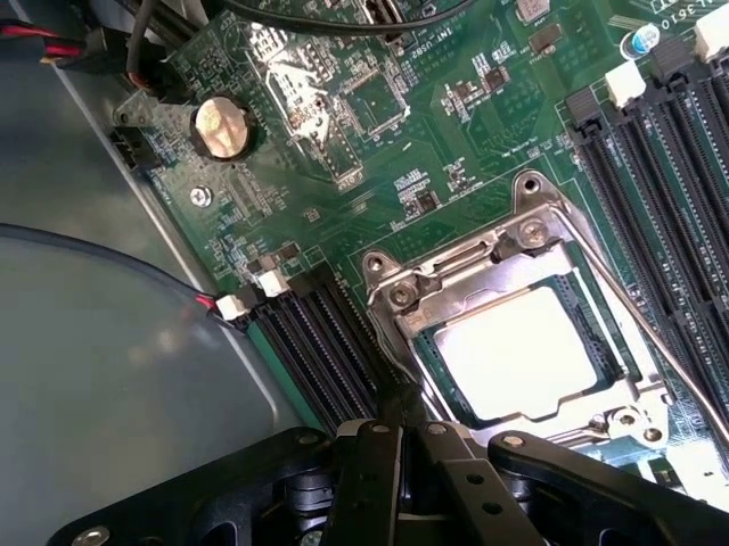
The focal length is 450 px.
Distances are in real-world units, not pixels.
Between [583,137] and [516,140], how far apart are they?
0.071 ft

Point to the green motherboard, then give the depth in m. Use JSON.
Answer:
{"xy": [455, 138], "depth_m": 0.139}

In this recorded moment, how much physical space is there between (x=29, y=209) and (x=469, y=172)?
0.13 meters

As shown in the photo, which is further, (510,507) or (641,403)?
(641,403)

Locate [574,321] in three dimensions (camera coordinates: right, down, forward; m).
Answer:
(0.067, 0.014, 0.141)

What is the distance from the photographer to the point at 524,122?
0.13m

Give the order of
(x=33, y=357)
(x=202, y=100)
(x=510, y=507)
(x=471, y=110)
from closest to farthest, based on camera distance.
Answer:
(x=510, y=507) → (x=33, y=357) → (x=471, y=110) → (x=202, y=100)

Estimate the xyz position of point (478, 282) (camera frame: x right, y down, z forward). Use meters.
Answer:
(0.037, 0.001, 0.144)

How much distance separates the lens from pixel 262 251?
6.71 inches

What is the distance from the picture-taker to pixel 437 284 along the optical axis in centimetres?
15.0

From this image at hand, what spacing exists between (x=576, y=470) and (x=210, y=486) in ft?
0.24

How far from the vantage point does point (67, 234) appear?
136mm

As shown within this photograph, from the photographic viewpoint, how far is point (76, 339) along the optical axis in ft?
0.41

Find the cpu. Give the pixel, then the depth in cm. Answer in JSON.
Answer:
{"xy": [518, 353], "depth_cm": 14.8}

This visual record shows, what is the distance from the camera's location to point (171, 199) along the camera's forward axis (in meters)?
0.17

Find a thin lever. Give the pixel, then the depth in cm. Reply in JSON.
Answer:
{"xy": [649, 329], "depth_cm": 12.0}

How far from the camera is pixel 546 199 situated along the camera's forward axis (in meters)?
0.14

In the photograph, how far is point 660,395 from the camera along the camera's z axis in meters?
0.14

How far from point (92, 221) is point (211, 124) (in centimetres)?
5.1

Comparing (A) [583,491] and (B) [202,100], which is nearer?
(A) [583,491]
